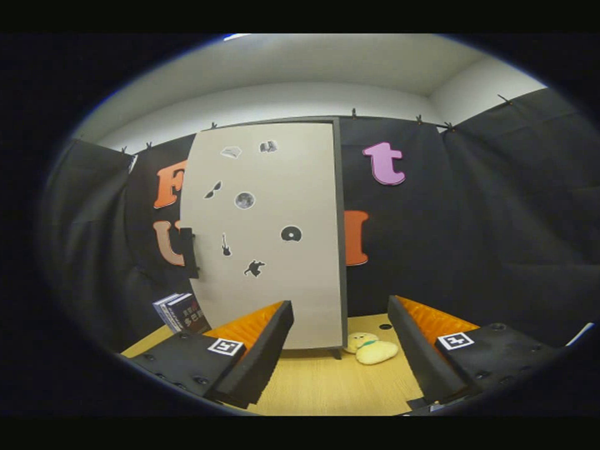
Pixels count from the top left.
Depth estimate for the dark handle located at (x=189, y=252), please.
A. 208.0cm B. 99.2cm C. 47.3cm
C
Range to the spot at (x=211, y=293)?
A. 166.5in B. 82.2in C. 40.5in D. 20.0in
D
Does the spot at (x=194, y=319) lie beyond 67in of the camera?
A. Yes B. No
B
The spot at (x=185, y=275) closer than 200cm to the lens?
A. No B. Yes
B
